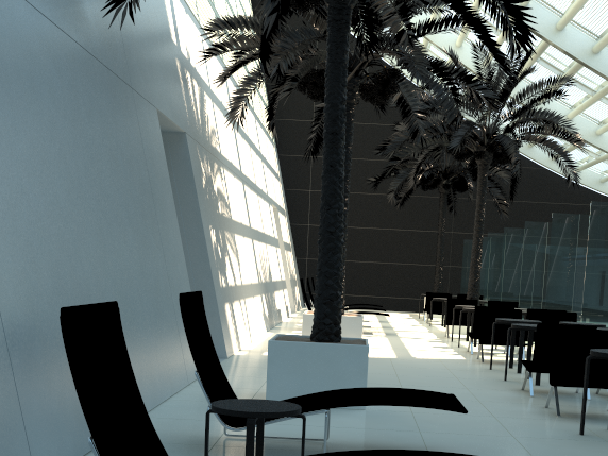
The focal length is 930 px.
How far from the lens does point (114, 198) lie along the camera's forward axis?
8702mm

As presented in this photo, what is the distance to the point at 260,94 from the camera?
31.3m

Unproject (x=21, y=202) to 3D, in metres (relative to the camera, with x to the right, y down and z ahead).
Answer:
(-1.82, -0.15, 6.20)

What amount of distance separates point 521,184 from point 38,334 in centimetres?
2981

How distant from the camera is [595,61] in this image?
2153cm

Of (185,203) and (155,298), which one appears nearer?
(155,298)

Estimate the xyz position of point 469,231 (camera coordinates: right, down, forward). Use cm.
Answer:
(603, 13, 3409)

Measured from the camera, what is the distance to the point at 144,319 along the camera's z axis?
888 cm

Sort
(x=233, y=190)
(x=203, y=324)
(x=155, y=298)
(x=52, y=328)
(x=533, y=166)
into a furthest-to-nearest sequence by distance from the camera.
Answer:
(x=533, y=166) → (x=233, y=190) → (x=155, y=298) → (x=203, y=324) → (x=52, y=328)

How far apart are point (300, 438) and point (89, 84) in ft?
12.3

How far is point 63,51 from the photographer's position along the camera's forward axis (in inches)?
316

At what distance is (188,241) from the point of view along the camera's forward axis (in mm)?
13655

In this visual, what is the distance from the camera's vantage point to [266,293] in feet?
69.0

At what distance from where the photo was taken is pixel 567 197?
111ft

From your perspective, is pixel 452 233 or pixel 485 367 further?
pixel 452 233

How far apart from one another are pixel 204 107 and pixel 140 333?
8287 mm

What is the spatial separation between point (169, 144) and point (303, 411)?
8.03 meters

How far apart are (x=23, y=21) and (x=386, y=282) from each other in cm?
2774

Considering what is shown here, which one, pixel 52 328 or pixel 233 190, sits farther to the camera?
pixel 233 190

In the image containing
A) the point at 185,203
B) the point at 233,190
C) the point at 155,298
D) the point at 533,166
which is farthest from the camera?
the point at 533,166

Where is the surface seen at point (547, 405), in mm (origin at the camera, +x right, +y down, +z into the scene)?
(2647, 1903, 9800)

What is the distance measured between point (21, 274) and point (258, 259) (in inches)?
586

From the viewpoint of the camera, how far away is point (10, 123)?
20.7ft
